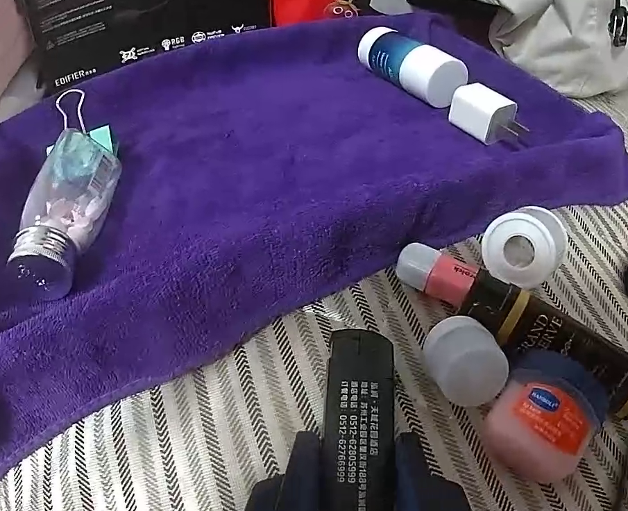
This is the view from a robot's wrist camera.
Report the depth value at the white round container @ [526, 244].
5.5 inches
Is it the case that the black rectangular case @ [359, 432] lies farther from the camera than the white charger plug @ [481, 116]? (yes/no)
No
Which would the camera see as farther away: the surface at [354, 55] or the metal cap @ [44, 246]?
The surface at [354, 55]
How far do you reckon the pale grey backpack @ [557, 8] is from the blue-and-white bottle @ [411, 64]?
5.9 inches
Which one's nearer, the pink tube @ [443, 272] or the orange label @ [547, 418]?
The orange label
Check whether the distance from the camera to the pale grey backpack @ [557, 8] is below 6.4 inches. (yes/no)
No
